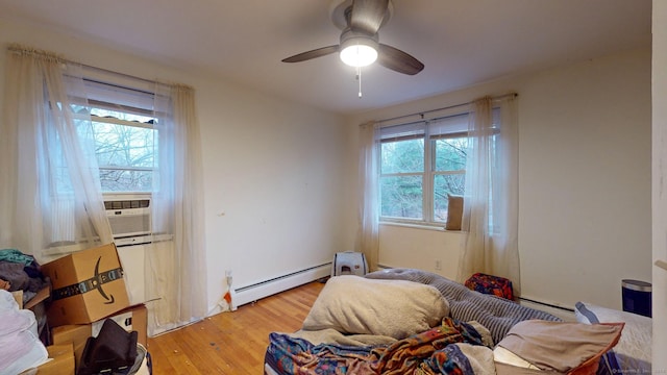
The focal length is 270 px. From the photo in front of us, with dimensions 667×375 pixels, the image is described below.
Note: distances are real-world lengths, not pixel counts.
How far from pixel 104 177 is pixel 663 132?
298 cm

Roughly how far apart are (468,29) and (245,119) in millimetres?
2230

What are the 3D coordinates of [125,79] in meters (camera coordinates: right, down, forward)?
(-1.69, -0.88, 2.18)

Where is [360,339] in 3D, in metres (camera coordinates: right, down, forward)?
(0.12, 0.69, 1.22)

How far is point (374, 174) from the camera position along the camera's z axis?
3.72m

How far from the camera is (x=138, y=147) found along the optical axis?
7.61ft

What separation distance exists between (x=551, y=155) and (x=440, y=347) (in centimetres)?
230

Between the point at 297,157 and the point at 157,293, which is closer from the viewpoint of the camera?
the point at 157,293

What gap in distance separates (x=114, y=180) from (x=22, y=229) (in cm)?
61

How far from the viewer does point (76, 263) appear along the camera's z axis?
161cm

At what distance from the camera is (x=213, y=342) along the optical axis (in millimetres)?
2207

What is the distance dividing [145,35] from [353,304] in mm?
2271

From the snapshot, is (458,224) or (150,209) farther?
(458,224)

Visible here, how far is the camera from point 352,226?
4090 mm

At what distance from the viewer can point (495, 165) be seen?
8.98 ft

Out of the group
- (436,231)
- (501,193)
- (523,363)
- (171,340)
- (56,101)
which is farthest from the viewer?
(436,231)

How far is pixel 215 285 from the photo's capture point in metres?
2.72

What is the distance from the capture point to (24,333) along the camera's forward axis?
1140mm

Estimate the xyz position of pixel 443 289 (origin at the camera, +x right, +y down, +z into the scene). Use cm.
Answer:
(69, 64, 168)

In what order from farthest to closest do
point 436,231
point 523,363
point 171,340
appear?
point 436,231, point 171,340, point 523,363

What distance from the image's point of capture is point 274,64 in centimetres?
236

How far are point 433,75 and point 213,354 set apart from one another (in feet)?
10.1

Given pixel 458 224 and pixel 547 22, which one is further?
pixel 458 224
